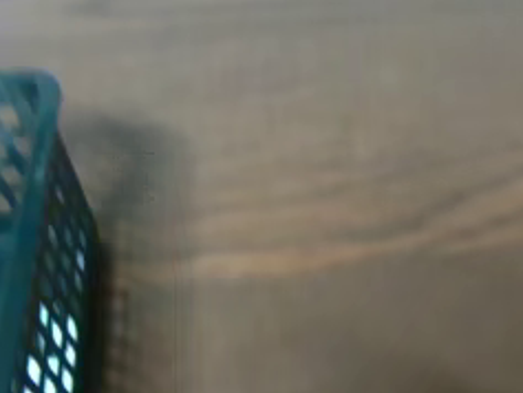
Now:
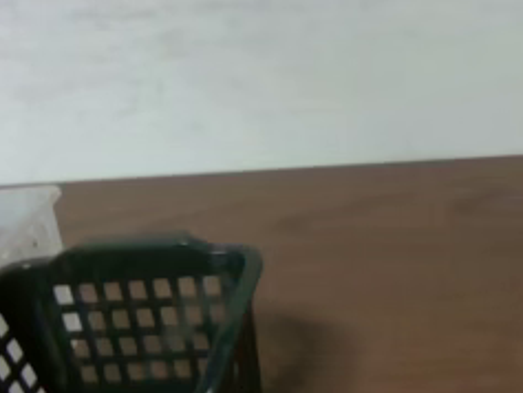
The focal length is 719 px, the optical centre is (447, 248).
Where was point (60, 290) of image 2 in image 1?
out of view
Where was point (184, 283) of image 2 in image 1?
out of view
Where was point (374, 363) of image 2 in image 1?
[209, 169]
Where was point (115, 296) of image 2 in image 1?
out of view
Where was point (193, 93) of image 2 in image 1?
out of view
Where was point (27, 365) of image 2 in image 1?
out of view
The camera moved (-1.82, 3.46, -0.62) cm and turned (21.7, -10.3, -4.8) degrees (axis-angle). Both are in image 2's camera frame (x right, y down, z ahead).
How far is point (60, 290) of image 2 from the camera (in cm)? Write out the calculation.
Same point in image 1: out of view, so can't triangulate
Depth ≈ 33.6 cm
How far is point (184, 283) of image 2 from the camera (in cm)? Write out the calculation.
Same point in image 1: out of view, so can't triangulate
Depth ≈ 34.3 cm
